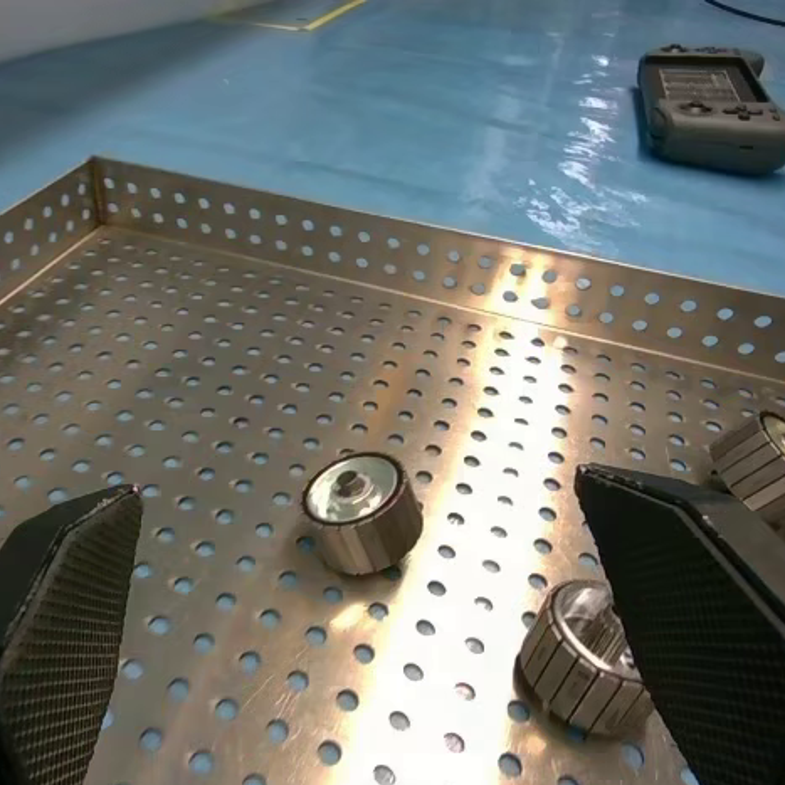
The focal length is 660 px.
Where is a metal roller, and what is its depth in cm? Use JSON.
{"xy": [360, 505], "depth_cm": 20.3}
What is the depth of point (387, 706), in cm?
18.2
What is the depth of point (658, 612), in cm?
8.2
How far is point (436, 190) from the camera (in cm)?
42.2
